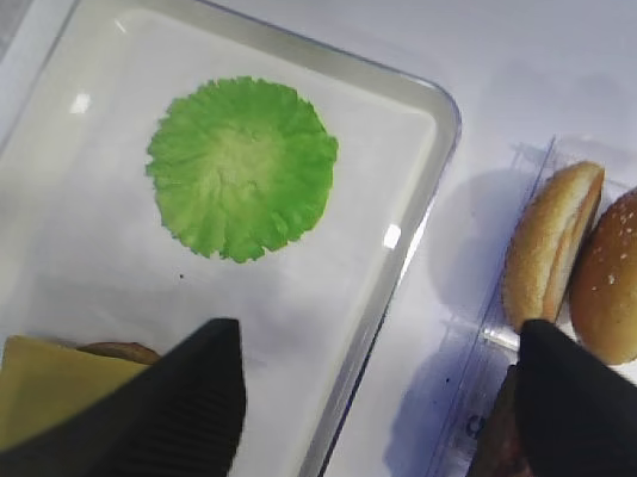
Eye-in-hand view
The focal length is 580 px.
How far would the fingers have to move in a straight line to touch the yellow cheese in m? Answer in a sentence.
Distance from the claw tips to the yellow cheese is estimated at 0.266 m.

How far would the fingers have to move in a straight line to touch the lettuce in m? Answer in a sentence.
Distance from the claw tips to the lettuce is estimated at 0.268 m.

